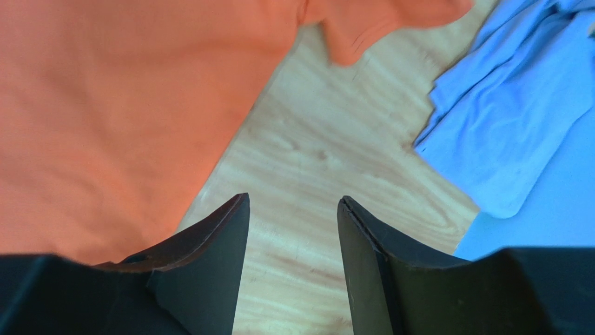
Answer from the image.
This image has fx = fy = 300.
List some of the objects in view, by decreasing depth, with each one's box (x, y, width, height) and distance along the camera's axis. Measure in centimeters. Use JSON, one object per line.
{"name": "blue cloth", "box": [454, 111, 141, 150], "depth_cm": 39.9}
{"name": "blue cloth", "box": [414, 0, 181, 218], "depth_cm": 31.7}
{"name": "orange shirt", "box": [0, 0, 472, 264], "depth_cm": 20.9}

